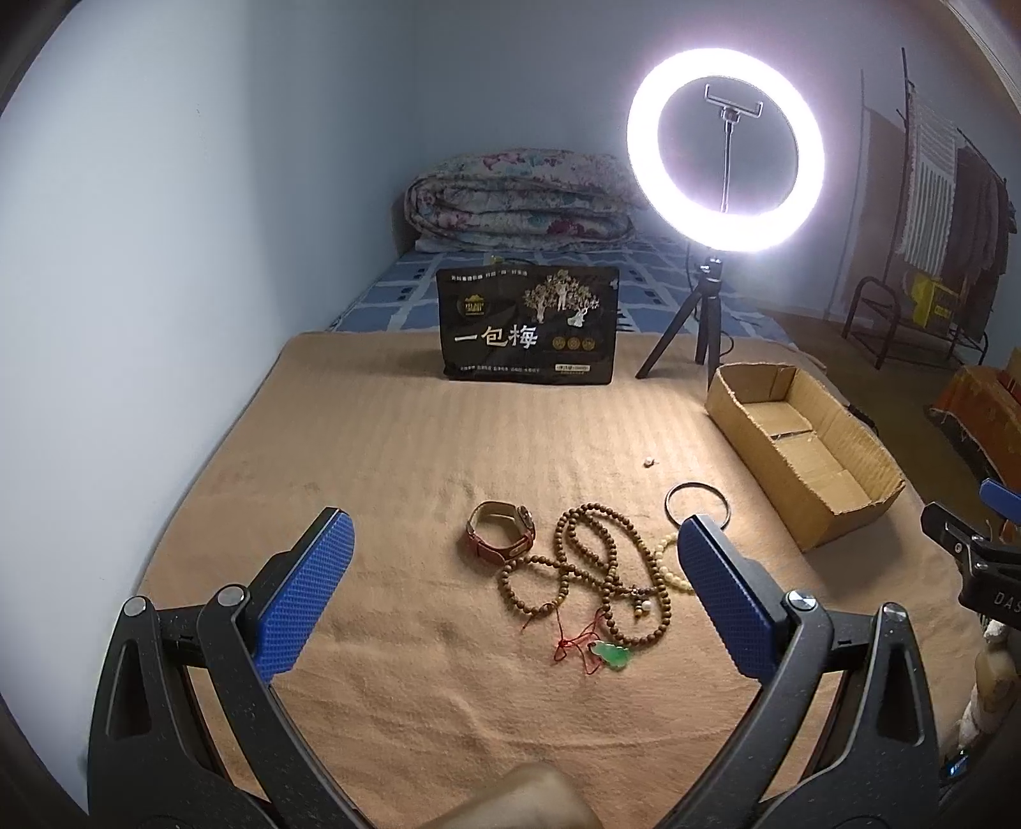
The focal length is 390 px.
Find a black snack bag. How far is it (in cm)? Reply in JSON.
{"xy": [528, 326], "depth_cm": 51.9}
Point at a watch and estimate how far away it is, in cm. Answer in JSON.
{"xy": [501, 537], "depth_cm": 33.7}
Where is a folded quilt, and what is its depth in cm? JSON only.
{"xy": [521, 198], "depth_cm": 107.5}
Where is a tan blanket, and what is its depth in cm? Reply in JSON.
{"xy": [396, 460], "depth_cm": 41.5}
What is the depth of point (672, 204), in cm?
39.5
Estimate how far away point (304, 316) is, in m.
0.655
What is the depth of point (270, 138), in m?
0.438
